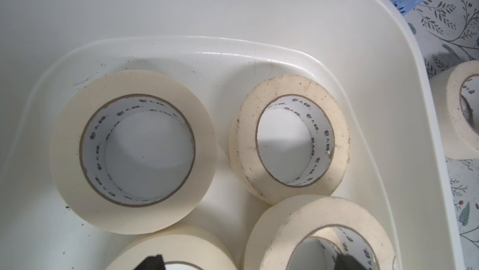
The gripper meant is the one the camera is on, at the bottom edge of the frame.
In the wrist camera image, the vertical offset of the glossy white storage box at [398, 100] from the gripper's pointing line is 1.7 inches up.
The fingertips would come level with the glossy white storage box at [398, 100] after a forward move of 4.6 inches.
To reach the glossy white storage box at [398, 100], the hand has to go right.
